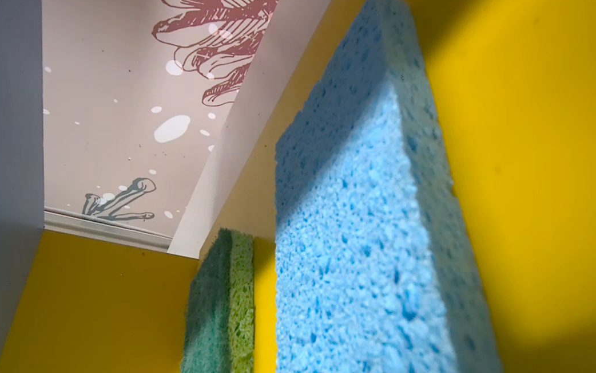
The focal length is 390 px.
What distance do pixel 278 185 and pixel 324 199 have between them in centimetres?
4.0

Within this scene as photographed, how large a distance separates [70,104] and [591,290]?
1.857ft

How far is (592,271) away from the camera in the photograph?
58 millimetres

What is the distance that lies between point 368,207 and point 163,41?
1.335ft

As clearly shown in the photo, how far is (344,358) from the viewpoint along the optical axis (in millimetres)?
90

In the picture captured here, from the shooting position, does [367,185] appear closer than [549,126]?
No

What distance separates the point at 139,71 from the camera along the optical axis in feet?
1.552

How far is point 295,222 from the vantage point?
13.6cm

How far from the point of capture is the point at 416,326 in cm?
7.3

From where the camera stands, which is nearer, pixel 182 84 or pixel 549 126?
pixel 549 126

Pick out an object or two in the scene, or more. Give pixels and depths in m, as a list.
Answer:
- light blue sponge [376,274]: 0.088 m
- dark green sponge [215,358]: 0.171 m

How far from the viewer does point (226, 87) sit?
48.3 centimetres

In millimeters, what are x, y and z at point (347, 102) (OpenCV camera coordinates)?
(16, -24, 124)

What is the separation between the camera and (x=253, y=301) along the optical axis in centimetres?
19.4

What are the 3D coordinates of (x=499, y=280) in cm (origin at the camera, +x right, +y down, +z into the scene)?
(4.1, 1.8, 7.3)

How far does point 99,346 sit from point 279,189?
0.223 m

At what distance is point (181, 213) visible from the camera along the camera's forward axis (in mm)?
672
